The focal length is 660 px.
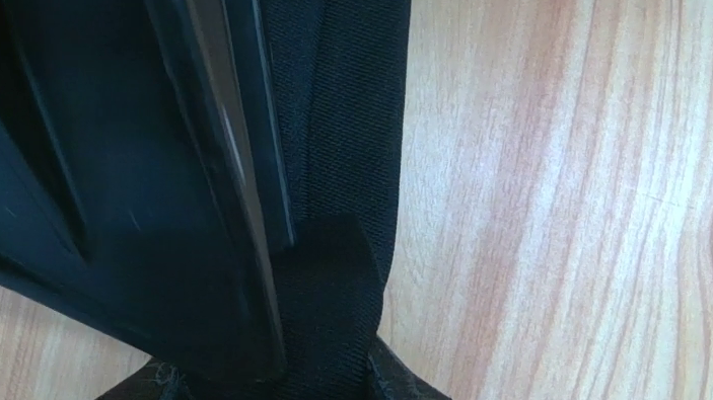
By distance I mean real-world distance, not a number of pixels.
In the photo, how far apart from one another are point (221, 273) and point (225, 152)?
1.9 cm

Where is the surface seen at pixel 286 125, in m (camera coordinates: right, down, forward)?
(-0.016, -0.017, 0.150)

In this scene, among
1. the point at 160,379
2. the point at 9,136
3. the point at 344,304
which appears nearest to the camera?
the point at 9,136

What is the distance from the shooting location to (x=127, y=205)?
0.250 feet

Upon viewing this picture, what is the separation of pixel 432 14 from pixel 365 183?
4.4cm

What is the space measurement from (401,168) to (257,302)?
78mm

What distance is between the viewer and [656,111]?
0.522 ft

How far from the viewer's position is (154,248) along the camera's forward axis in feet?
0.262

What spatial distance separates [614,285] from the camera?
154 mm

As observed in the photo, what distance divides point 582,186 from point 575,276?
21mm

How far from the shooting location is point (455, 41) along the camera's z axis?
16.1 cm

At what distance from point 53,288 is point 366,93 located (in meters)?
0.090

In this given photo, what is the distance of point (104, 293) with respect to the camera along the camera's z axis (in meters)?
0.083

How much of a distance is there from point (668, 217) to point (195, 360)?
0.376 feet

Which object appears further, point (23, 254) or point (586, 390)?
point (586, 390)

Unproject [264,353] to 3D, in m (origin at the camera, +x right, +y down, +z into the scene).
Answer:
(-0.013, 0.022, 0.092)

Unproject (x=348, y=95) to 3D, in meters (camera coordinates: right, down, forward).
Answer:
(-0.002, -0.023, 0.153)

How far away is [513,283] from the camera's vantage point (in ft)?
0.505

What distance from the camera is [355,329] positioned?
0.133 meters

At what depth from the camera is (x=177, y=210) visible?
0.254ft

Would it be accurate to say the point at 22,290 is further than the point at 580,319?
No

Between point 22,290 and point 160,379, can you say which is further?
point 160,379

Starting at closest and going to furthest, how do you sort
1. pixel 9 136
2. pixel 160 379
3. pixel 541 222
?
pixel 9 136 → pixel 160 379 → pixel 541 222
